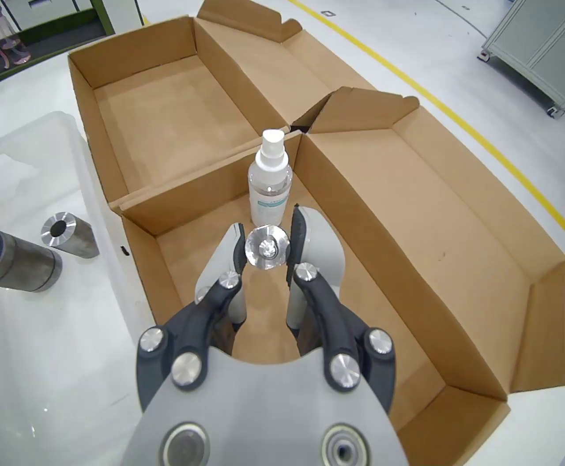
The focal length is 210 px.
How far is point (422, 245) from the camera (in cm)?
21.0
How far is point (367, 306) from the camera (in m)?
0.24
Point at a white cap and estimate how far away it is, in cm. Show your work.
Position in the image: (273, 147)
Edges: (271, 129), (271, 172)
Span in the image = 172 - 129 = 43 px
Real span ~ 3.3 cm
Depth = focal length * real span / span in the image = 210 * 3.3 / 43 = 16.1 cm
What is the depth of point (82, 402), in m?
0.20
